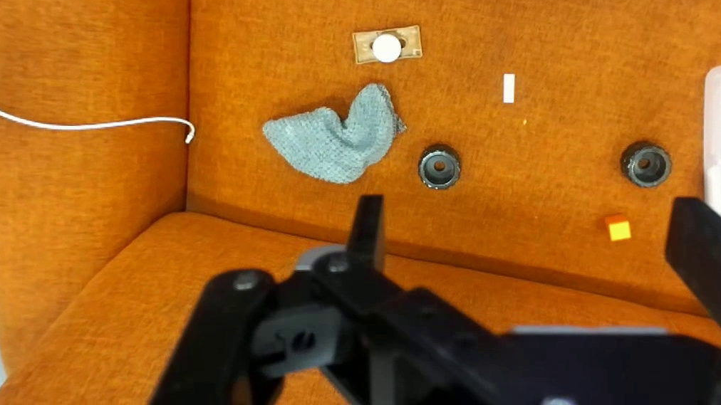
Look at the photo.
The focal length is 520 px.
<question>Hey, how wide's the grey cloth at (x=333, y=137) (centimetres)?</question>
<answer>Probably around 10.6 cm.</answer>
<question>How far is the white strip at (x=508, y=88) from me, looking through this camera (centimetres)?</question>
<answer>71.8 cm.</answer>
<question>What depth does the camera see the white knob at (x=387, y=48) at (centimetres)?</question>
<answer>Roughly 70.6 cm.</answer>
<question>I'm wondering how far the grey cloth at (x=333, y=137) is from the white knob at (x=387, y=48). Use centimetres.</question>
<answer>roughly 14.1 cm</answer>
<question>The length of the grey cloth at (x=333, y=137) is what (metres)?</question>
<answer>That's around 0.164 m.</answer>
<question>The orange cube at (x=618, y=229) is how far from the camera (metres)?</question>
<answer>I'd say 0.724 m.</answer>
